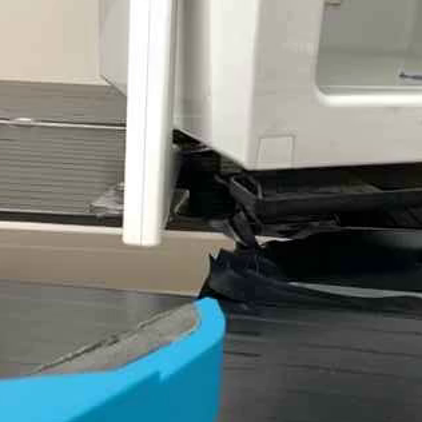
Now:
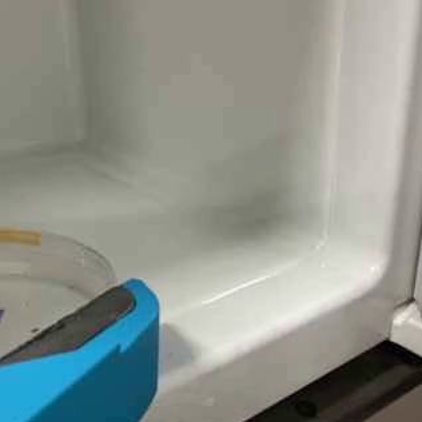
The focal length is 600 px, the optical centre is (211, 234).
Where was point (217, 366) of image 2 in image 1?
out of view
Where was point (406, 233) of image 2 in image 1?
out of view
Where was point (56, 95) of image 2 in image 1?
[396, 14]
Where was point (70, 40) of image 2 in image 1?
out of view
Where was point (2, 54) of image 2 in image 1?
out of view
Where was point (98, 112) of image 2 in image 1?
out of view
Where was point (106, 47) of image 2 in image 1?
out of view
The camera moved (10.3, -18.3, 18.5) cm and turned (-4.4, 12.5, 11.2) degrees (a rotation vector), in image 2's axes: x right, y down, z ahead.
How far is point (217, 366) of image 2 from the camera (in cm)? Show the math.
Same point in image 1: out of view, so can't triangulate
Depth ≈ 20.4 cm
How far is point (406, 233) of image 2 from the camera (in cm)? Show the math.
Same point in image 1: out of view, so can't triangulate
Depth ≈ 24.6 cm
